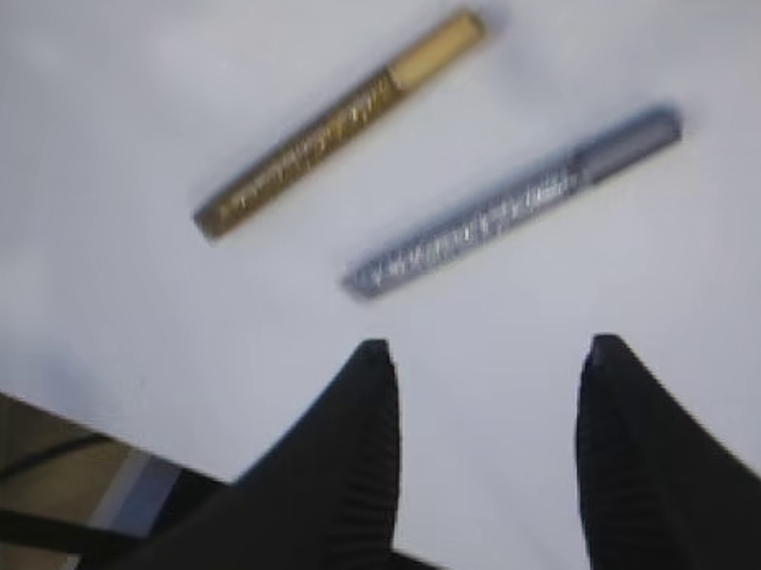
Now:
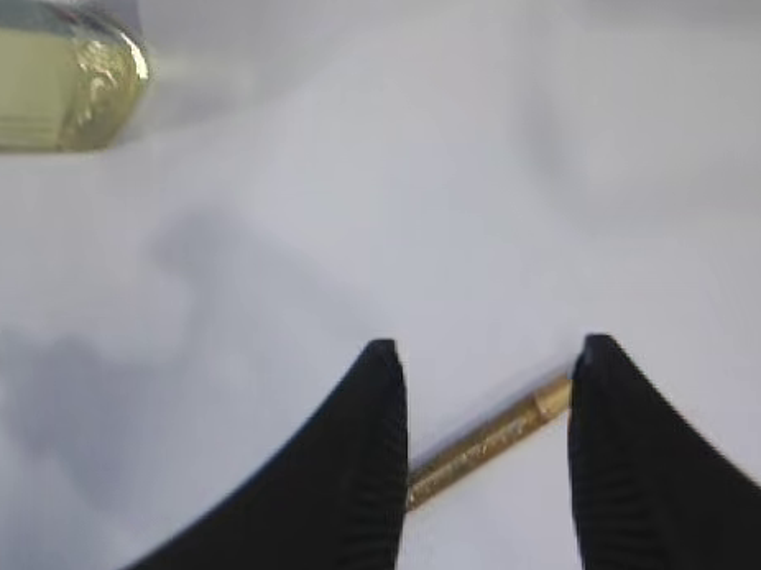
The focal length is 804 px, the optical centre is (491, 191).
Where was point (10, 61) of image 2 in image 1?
out of view
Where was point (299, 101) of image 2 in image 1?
out of view
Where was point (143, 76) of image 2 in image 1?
out of view
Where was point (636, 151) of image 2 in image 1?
out of view
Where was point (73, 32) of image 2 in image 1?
out of view
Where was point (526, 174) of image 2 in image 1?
out of view
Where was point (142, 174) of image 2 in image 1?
out of view
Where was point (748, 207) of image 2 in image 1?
out of view
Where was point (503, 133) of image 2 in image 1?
out of view
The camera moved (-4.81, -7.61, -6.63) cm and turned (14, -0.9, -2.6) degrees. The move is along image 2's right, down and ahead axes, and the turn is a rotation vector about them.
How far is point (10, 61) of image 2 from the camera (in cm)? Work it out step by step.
In image 1: out of view, so can't triangulate
Depth by eye: about 30.3 cm
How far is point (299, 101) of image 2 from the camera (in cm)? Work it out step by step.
In image 1: out of view, so can't triangulate
Depth by eye: about 35.2 cm
